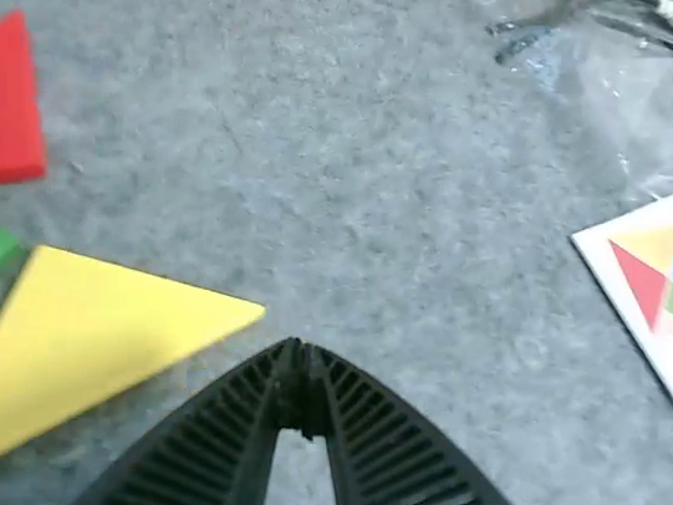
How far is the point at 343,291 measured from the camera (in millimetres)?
191

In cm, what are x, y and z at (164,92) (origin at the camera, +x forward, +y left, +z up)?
(21.1, 6.4, 6.0)

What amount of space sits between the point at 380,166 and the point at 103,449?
0.137 m

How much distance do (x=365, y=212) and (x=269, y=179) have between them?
0.037 meters

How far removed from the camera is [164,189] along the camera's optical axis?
0.630ft

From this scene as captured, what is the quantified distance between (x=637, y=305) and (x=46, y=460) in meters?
0.211

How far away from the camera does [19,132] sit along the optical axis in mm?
180

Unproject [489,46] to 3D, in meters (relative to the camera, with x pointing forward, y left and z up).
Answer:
(0.277, -0.076, 0.102)

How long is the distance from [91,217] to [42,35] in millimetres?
81

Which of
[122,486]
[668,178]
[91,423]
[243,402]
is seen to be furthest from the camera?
[668,178]

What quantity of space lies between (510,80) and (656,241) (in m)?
0.099

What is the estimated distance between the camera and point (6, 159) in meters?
0.175

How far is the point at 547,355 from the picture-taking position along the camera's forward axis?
201 millimetres

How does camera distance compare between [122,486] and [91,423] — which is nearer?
[122,486]

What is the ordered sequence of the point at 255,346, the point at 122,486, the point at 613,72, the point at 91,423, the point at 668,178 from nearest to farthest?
the point at 122,486 → the point at 91,423 → the point at 255,346 → the point at 668,178 → the point at 613,72

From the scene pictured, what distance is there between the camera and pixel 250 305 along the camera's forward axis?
0.562 ft

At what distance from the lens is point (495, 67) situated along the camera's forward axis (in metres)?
0.270

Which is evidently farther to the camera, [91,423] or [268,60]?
[268,60]

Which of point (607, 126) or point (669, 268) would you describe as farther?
point (607, 126)

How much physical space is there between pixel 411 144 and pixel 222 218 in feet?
0.286

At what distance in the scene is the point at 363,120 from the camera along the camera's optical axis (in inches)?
9.12

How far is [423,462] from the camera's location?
0.088 metres

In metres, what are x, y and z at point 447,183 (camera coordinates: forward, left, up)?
(0.227, -0.045, 0.028)
